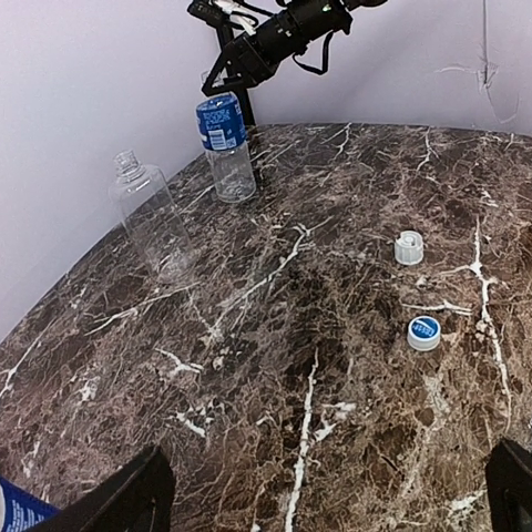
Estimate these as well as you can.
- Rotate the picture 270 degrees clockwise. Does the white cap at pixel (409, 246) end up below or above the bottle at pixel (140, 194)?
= above
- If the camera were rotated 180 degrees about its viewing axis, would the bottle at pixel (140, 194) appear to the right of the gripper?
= yes
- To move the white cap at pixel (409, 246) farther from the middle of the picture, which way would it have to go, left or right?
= right
